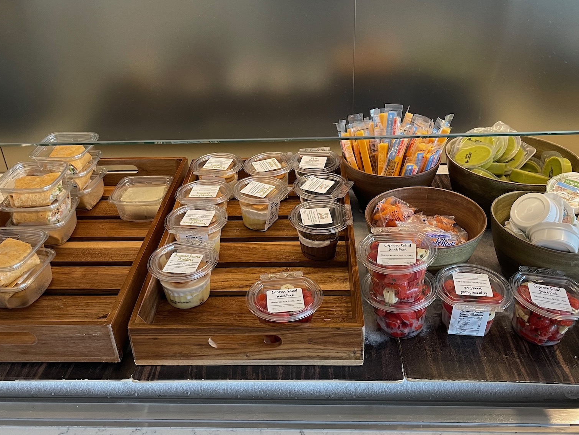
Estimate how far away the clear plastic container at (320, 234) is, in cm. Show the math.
Edges: (289, 219), (352, 219)
True size ≈ 15.4 cm
Apparent size = 352 - 289 = 63 px
Focal length ≈ 510 px
Depth = focal length × true size / apparent size = 510 × 15.4 / 63 = 124.7 cm
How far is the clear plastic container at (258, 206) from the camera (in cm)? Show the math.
Edges: (233, 189), (290, 189)
True size ≈ 15.2 cm
Apparent size = 290 - 233 = 57 px
Depth = focal length × true size / apparent size = 510 × 15.2 / 57 = 136.0 cm
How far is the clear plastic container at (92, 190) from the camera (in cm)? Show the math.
Edges: (105, 167), (78, 207)
True size ≈ 14.1 cm
Apparent size = √((105 - 78)² + (207 - 167)²) = 48 px
Depth = focal length × true size / apparent size = 510 × 14.1 / 48 = 149.8 cm
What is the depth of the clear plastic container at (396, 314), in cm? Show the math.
Edges: (361, 291), (437, 291)
True size ≈ 15.8 cm
Apparent size = 437 - 361 = 76 px
Depth = focal length × true size / apparent size = 510 × 15.8 / 76 = 106.0 cm
